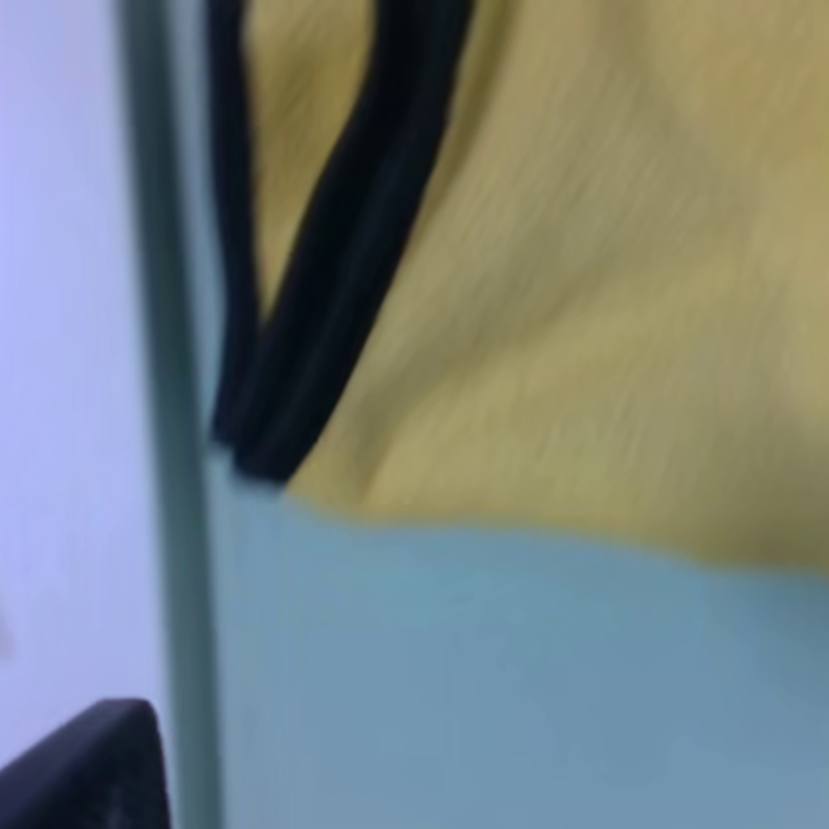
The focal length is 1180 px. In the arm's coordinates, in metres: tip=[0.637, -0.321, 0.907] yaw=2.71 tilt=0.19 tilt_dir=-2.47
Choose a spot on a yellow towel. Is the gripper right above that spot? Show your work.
Yellow towel: at (668, 329)
Going straight down, the gripper lands at: (528, 475)
Gap right in the picture ≈ 0.031 m
Gap up in the picture ≈ 0.031 m
Picture right, in the arm's axes = (cos(yaw), sin(yaw)) = (cos(2.71), sin(2.71)) = (-0.908, 0.418)
Picture up, in the arm's axes = (-sin(yaw), cos(yaw)) = (-0.418, -0.908)
Move = gap right · picture right + gap up · picture up = 0.031 · (-0.908, 0.418) + 0.031 · (-0.418, -0.908) = (-0.041, -0.015) m
New position = tip + move = (0.637, -0.321) + (-0.041, -0.015) = (0.596, -0.336) m
Distance to move = √((-0.041)² + (-0.015)²) = 0.044 m
Lined up (within 0.02 m)? 0.044 ≥ 0.02, so no
